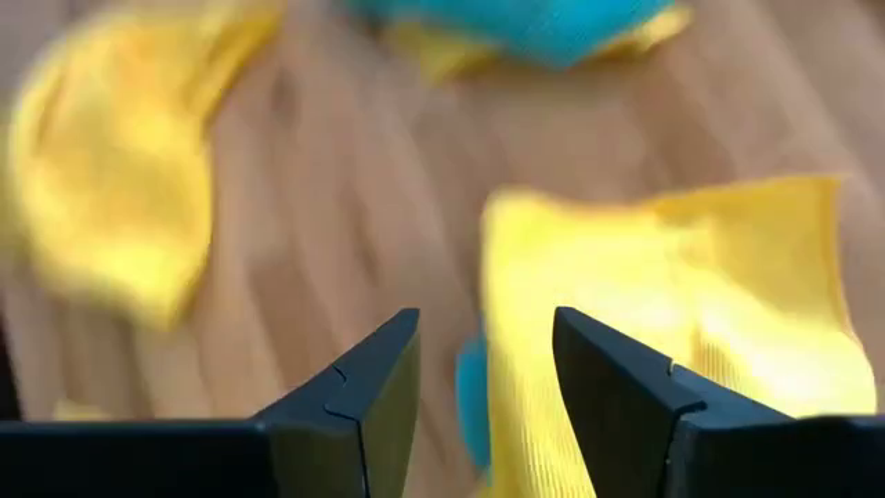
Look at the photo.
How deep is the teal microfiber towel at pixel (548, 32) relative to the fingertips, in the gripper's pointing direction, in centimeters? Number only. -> 16.5
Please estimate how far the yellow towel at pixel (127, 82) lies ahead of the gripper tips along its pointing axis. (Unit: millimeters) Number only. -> 203
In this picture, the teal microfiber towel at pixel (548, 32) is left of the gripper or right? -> right
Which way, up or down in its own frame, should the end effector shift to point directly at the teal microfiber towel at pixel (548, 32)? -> up
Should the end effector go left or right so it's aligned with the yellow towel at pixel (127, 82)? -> left
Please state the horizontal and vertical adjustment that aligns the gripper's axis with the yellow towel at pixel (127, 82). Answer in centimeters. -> 21.5 to the left, 5.6 up
